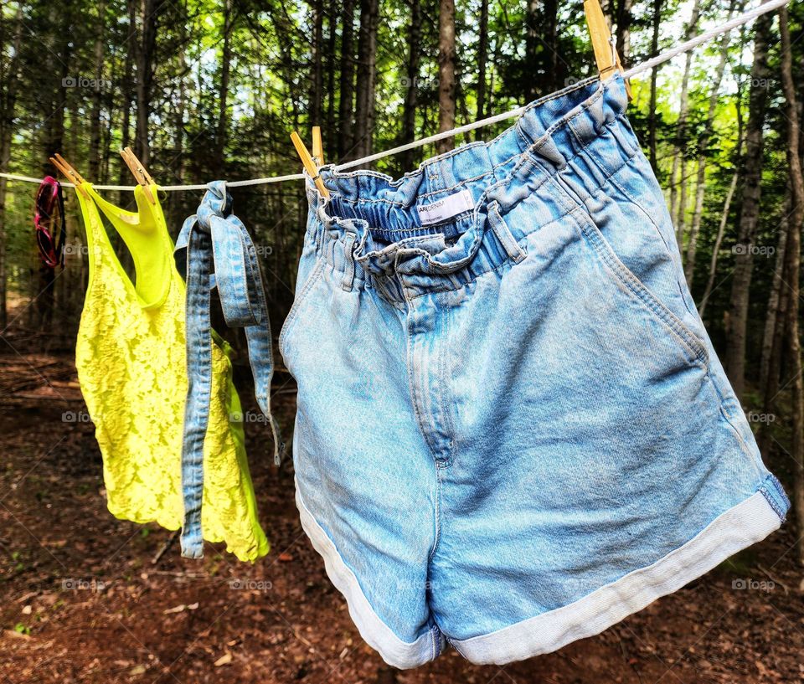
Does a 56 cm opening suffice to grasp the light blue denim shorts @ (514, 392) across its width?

yes

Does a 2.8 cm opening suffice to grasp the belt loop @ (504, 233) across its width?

yes

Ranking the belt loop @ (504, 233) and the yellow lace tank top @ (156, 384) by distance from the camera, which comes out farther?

the yellow lace tank top

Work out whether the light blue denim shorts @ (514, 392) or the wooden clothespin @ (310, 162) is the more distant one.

the wooden clothespin

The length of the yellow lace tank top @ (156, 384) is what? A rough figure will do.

51 cm

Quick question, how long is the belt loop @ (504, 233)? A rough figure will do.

5 cm

